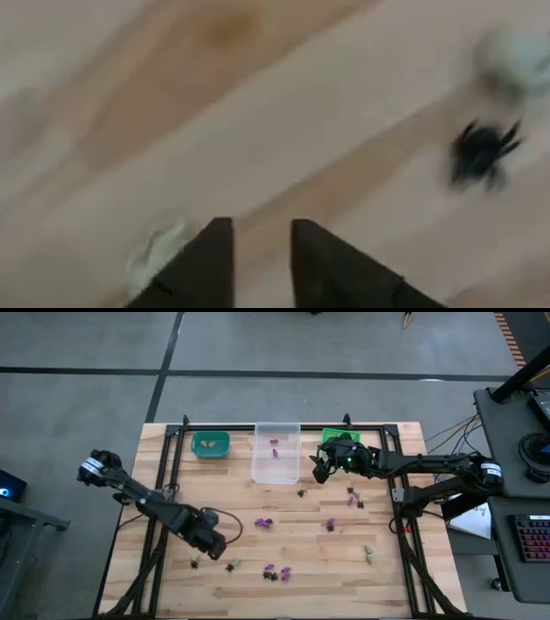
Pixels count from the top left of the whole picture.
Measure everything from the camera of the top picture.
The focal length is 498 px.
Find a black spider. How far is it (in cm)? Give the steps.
Position in the image: (481, 152)
Opposite edges: (450, 152), (507, 156)
Span in the image = √((507 − 450)² + (156 − 152)²) = 57 px
Actual span ≈ 2.3 cm
Depth = focal length × actual span ÷ span in the image = 498 × 2.3 ÷ 57 = 20.1 cm
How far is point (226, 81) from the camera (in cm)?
17.4
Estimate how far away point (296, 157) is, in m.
0.187
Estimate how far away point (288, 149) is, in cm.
18.6
